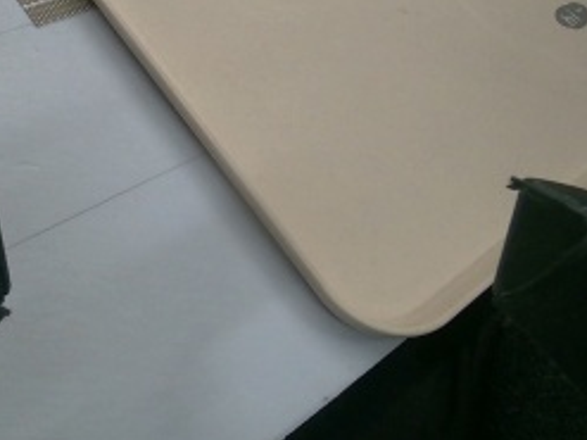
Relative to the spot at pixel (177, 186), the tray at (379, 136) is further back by 0.044 meters.
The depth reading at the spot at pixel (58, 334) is 0.160 meters.
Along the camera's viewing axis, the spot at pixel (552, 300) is 0.083 meters out.
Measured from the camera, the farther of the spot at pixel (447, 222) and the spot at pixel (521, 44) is the spot at pixel (521, 44).
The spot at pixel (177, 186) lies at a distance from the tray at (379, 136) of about 0.099 meters.
